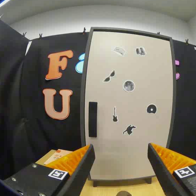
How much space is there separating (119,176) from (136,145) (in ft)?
0.71

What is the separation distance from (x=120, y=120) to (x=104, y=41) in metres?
0.36

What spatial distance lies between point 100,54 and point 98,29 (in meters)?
0.15

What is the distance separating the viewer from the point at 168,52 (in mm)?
390

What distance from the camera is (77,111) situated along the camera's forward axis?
3.090ft

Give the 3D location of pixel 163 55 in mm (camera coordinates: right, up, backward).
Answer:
(265, 207, -391)

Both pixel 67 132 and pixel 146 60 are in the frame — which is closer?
pixel 146 60

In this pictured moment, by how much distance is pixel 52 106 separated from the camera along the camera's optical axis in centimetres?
97.8

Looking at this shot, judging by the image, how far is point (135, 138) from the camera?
0.40m

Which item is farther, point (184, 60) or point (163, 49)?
point (184, 60)

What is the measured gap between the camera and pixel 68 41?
3.195 ft

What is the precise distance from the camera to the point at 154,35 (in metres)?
0.40

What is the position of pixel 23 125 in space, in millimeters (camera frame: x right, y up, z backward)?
(-784, -312, -968)

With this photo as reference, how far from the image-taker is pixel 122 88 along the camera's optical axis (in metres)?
0.40

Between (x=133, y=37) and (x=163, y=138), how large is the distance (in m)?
0.51

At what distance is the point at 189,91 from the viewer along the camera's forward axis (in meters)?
0.93

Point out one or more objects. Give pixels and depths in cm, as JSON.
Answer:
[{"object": "shoe cabinet door", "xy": [128, 107], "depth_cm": 40.3}, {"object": "cardboard box", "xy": [54, 156], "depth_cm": 63.8}]
